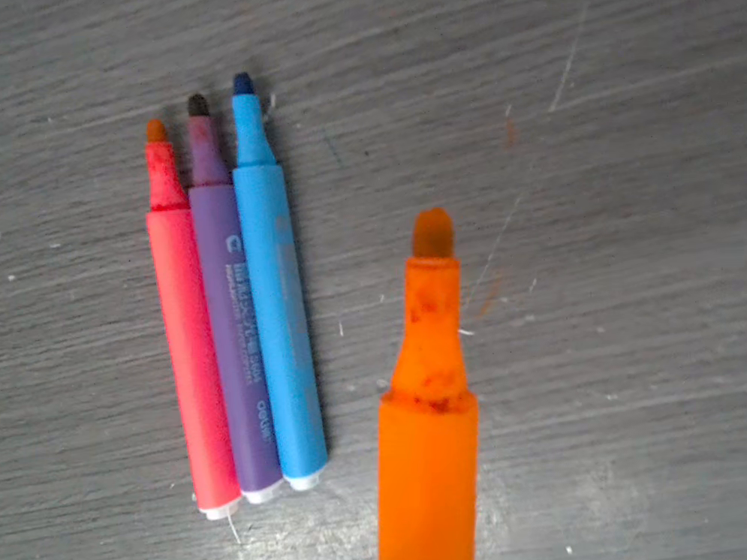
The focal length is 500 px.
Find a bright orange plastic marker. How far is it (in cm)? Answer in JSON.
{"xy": [428, 407], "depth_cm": 6.2}
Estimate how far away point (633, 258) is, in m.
0.15
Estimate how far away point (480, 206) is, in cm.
15.6
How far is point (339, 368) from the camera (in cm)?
17.2
